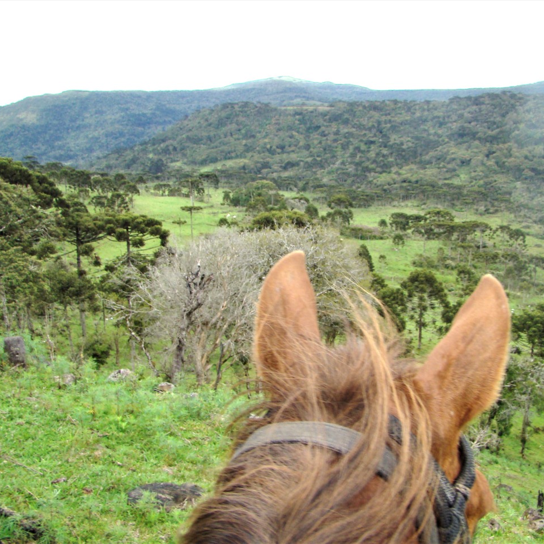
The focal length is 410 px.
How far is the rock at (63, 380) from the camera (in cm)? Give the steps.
Edges: (55, 382), (76, 377)
Physical span ≈ 31.9 cm
Span in pixels = √((76 − 55)² + (382 − 377)²) = 22 px
Depth = focal length × physical span / span in pixels = 410 × 31.9 / 22 = 594.5 cm
